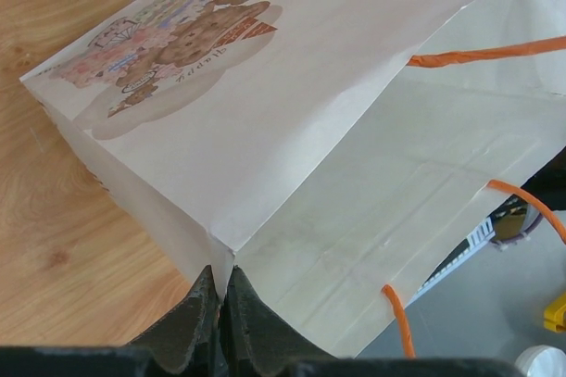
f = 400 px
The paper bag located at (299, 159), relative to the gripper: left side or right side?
right
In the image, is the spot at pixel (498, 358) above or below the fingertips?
below
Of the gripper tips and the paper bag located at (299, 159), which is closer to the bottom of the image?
the gripper tips
